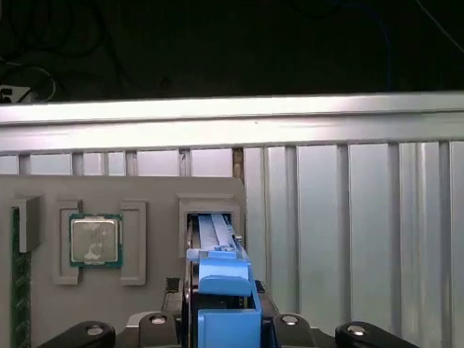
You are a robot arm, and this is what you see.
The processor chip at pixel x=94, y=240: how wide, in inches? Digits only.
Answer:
1.4
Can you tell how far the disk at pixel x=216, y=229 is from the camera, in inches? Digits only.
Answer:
7.7
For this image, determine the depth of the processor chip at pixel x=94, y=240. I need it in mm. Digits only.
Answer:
256
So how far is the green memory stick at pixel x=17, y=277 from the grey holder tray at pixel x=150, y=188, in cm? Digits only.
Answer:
10.8
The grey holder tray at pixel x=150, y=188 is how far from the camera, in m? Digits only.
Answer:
0.269
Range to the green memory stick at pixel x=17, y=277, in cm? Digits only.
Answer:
25.0
